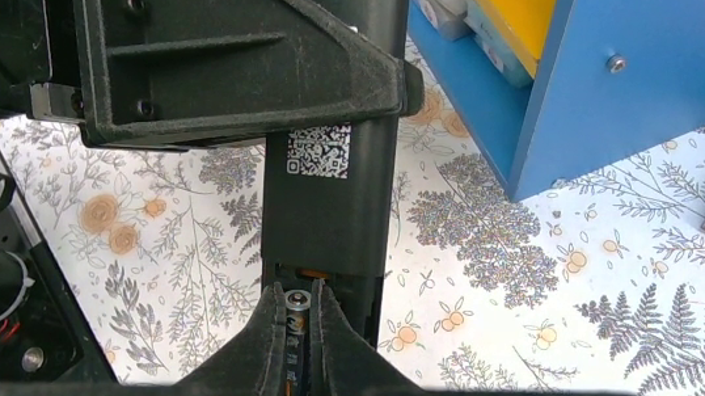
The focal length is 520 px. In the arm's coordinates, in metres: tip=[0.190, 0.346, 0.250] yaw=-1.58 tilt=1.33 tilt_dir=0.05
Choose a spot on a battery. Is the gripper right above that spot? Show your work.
Battery: pixel (298, 299)
Spot straight below the gripper: (301, 298)
Error right in the image ≈ -0.001 m
Error up in the image ≈ -0.001 m
Image right, in the arm's axes = (cos(yaw), sin(yaw)) = (cos(-1.58), sin(-1.58)) = (-0.009, -1.000)
Image up, in the arm's axes = (-sin(yaw), cos(yaw)) = (1.000, -0.009)
Move = error right · image right + error up · image up = -0.001 · (-0.009, -1.000) + (-0.001) · (1.000, -0.009) = (-0.001, 0.001) m
Goal = tip + move = (0.190, 0.346) + (-0.001, 0.001) = (0.189, 0.347) m
Length of the move = √((-0.001)² + 0.001²) = 0.001 m
Lined up (within 0.02 m)? 0.001 < 0.02, so yes
